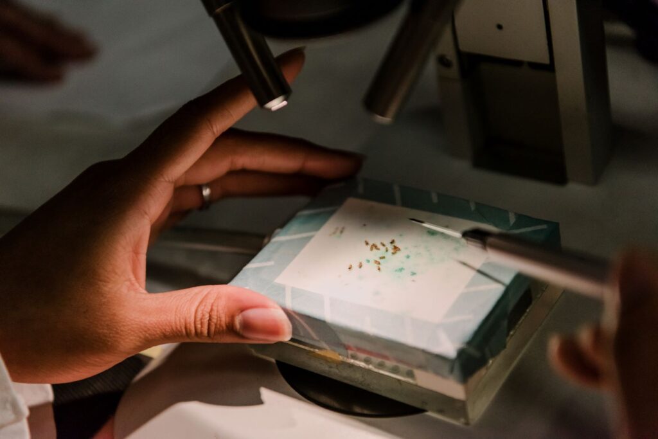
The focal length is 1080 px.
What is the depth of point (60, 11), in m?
0.57
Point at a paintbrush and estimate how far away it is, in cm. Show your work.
Location: (538, 259)
Edges: (411, 218), (608, 283)
Size in pixels = √((608 − 411)² + (283 − 218)²) = 207 px
Physical size ≈ 7.8 cm
Depth = focal length × physical size ÷ size in pixels = 1080 × 7.8 ÷ 207 = 40.7 cm
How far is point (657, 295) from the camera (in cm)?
35.2
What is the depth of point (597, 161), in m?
0.50
